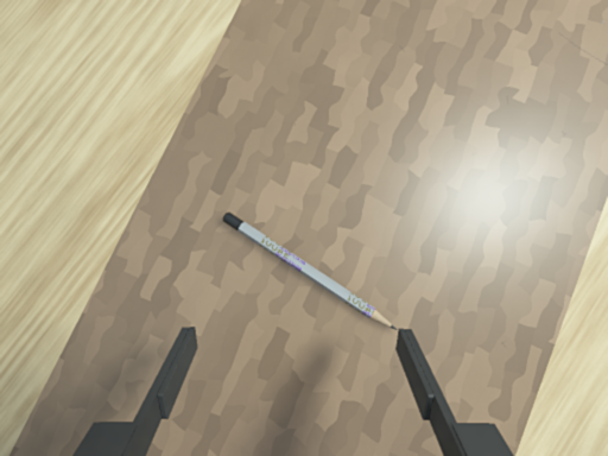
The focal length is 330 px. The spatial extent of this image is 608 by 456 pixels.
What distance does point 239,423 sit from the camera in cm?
19.2

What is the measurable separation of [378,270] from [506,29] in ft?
0.590

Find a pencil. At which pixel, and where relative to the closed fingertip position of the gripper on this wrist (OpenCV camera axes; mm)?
(305, 268), offset (4, -24, 49)

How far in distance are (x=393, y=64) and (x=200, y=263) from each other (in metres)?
0.179

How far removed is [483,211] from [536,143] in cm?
5.6

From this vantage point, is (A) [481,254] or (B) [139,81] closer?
(A) [481,254]

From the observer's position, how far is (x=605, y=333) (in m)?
0.190

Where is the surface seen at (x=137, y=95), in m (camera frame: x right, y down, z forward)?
(-0.113, -0.090, 0.222)

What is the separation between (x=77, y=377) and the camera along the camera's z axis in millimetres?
200

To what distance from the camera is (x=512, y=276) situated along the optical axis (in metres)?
0.196

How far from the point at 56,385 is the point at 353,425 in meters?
0.180

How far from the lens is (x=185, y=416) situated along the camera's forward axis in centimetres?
19.4

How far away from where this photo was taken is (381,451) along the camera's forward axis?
0.187 m

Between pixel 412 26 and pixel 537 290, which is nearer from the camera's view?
pixel 537 290

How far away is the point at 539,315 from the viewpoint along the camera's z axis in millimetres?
192

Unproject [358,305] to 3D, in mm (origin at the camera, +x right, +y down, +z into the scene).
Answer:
(31, 45, 191)

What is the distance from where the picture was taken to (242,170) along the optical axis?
21.1cm
